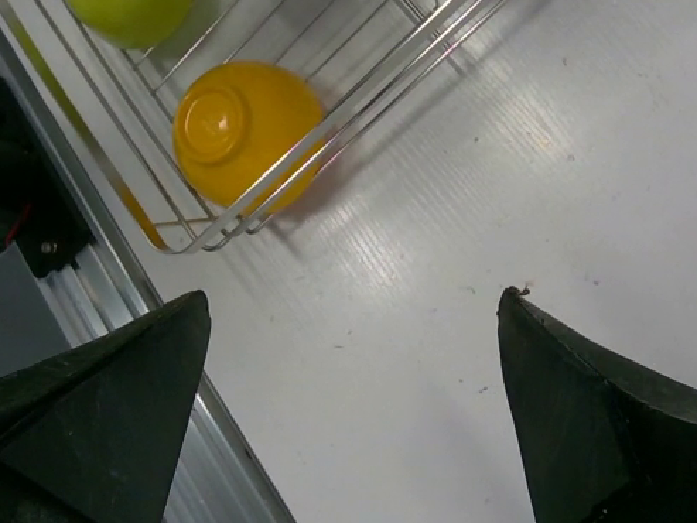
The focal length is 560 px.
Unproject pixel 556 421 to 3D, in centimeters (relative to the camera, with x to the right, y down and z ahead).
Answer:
(3.8, 2.9, 10.0)

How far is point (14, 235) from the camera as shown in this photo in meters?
0.515

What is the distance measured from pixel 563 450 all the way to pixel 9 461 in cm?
8.5

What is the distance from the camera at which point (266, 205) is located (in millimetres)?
368

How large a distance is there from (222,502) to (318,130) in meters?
0.313

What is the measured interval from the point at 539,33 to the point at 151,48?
31.5 centimetres

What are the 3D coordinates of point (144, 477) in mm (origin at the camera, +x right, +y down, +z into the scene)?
(-40, 43, 113)

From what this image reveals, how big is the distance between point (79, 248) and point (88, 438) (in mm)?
453

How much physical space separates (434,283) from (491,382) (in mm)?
76

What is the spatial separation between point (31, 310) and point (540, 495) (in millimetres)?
528

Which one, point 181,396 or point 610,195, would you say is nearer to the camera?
point 181,396

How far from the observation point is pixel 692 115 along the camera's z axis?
32.6cm

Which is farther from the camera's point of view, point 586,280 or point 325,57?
point 325,57

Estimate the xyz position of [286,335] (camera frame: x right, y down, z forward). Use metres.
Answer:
(-0.047, 0.056, 0.431)

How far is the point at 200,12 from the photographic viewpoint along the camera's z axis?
1.490 feet

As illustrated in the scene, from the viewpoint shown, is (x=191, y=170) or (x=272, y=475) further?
(x=272, y=475)

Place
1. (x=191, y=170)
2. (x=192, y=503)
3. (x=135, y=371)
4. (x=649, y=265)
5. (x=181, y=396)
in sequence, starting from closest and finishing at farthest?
(x=135, y=371)
(x=181, y=396)
(x=649, y=265)
(x=191, y=170)
(x=192, y=503)

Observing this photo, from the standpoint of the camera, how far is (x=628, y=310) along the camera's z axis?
0.342 m

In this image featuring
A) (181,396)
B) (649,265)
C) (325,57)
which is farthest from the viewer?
(325,57)

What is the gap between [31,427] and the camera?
3.00 inches

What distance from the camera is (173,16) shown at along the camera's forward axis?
42.2 cm

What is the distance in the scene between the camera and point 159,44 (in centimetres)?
46.8

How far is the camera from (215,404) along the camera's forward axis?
45.7cm
